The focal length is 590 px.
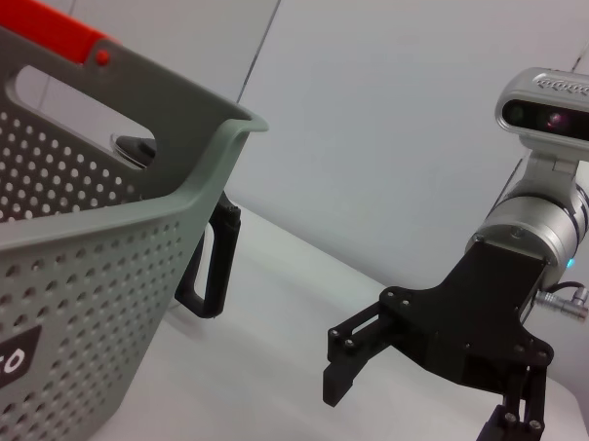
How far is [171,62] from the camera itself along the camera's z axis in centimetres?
66.9

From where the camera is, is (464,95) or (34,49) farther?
(464,95)

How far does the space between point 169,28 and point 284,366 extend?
1.238 feet

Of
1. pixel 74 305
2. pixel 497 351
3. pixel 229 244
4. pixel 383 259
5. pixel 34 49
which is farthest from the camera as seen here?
pixel 383 259

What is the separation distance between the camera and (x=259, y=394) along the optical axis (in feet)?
1.436

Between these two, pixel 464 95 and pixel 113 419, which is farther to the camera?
pixel 464 95

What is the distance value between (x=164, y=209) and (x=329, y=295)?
480 millimetres

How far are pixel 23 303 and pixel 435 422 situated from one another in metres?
0.423

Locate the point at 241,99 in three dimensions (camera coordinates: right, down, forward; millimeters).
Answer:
(-78, -178, 875)

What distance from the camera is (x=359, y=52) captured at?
81.9 cm

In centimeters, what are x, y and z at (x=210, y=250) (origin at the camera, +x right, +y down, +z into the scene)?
(-7.8, 2.8, 55.1)

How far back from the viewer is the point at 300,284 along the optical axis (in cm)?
68.7

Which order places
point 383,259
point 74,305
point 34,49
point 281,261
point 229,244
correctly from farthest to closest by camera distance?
point 383,259
point 281,261
point 229,244
point 34,49
point 74,305

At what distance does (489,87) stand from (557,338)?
1.116 ft

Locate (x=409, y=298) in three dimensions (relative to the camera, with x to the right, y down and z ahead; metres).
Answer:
(0.070, 0.048, 0.363)

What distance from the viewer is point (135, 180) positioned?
1.177 ft

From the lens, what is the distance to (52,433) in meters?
0.254

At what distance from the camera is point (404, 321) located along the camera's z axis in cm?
35.1

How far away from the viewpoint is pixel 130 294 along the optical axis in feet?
0.855

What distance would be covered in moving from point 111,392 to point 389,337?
0.529 feet

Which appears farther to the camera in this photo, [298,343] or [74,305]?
[298,343]

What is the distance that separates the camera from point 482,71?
2.564 feet

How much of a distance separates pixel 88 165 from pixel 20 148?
0.048m
